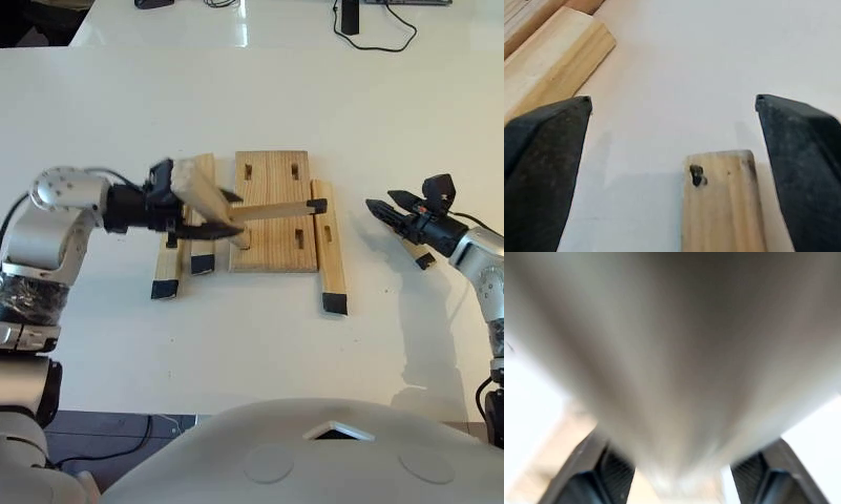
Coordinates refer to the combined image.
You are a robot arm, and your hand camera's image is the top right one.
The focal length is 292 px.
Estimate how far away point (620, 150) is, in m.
0.127
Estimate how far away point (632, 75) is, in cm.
15.3
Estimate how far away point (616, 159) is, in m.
0.124
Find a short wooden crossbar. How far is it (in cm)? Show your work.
Position in the image: (723, 225)
Edges: (682, 225), (763, 225)
Size in pixels = 763 - 682 = 81 px
Actual size ≈ 2.5 cm
Depth = focal length * actual size / size in pixels = 292 * 2.5 / 81 = 9.0 cm
